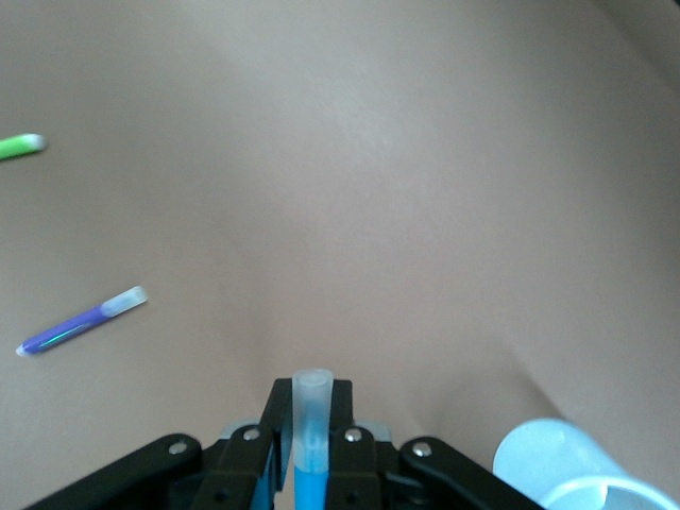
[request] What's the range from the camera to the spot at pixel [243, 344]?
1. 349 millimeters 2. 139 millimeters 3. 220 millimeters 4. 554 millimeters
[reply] 1.
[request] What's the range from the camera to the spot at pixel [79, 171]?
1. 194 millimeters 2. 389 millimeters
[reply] 2.
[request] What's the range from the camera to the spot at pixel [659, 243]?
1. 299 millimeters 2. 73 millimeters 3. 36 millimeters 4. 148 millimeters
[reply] 1.
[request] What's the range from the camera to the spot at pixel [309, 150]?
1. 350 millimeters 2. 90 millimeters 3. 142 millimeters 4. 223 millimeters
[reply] 1.
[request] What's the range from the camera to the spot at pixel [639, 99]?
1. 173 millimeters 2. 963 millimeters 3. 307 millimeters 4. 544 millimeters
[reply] 3.
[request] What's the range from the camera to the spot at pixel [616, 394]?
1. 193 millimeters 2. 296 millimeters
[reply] 2.
